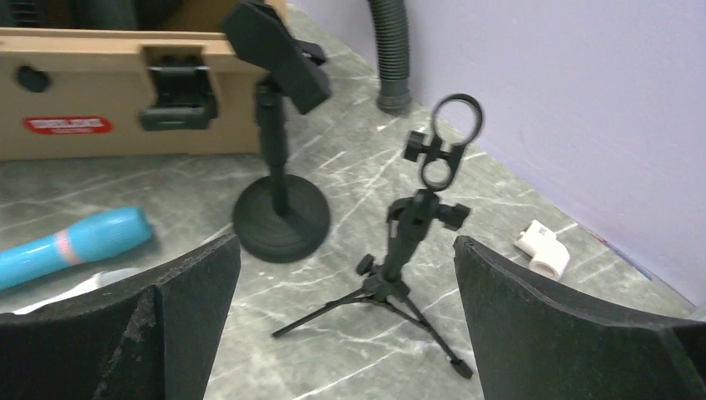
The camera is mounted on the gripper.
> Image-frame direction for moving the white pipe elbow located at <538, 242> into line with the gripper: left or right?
left
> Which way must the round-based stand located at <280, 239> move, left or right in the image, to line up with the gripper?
right
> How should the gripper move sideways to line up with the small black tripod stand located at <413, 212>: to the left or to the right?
right
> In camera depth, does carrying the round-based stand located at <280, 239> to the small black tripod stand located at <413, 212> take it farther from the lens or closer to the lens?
closer
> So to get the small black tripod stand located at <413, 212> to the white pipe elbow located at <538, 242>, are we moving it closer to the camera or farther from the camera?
farther
